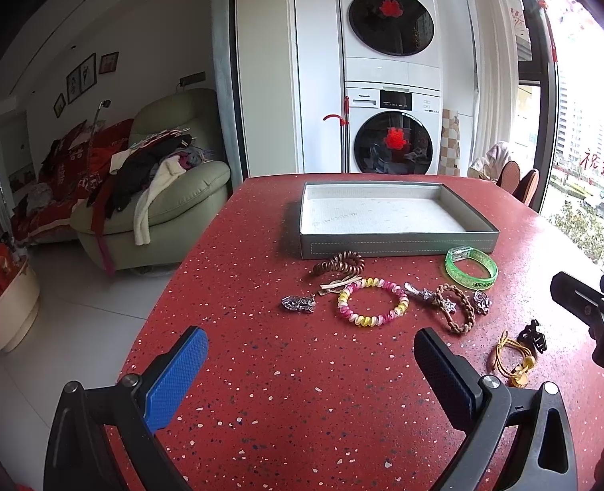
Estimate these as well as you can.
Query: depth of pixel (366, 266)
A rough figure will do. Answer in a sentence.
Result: The camera is 29 cm from pixel (366, 266).
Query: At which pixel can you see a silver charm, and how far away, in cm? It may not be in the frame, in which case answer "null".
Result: (299, 304), 24 cm
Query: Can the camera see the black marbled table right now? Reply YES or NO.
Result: NO
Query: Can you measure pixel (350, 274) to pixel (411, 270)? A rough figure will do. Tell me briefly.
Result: Roughly 8 cm in a straight line.
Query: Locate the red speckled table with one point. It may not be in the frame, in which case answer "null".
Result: (267, 404)
